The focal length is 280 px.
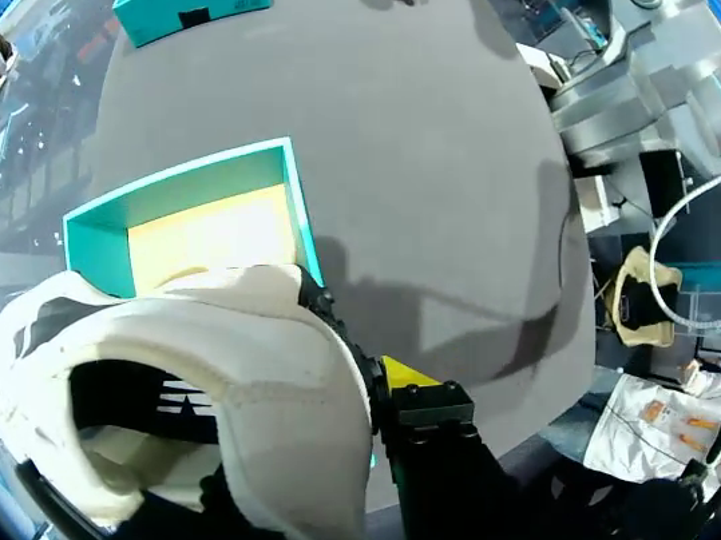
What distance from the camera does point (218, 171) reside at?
10.27 inches

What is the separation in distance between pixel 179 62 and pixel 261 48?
0.160m

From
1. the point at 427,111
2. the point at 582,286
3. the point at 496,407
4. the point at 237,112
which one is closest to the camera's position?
the point at 237,112

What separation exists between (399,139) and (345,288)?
0.249 metres

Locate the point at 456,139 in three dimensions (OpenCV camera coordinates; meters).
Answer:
(0.168, -0.228, 0.440)

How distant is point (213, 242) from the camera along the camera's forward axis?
0.357 metres

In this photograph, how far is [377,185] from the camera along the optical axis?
411 millimetres

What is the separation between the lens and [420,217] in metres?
0.426

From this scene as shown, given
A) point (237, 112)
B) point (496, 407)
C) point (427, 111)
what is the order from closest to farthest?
point (237, 112) → point (427, 111) → point (496, 407)

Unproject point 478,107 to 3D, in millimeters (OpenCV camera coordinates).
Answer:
(227, -314, 450)

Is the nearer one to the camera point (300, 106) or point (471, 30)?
point (300, 106)

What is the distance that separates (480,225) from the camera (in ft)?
1.475

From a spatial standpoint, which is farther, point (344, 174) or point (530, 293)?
point (530, 293)

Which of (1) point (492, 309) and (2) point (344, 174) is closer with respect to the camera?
(2) point (344, 174)

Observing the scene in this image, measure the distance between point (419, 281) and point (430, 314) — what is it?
5.7cm

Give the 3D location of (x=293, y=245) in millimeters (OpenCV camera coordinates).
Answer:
(-91, -33, 378)

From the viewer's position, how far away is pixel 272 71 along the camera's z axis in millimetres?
369

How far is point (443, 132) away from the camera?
17.09 inches

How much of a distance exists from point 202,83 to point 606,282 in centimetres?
216.6

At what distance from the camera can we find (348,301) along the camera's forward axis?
0.404m

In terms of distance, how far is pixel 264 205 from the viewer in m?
0.369

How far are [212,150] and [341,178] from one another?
20.6cm

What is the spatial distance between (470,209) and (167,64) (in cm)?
61.9
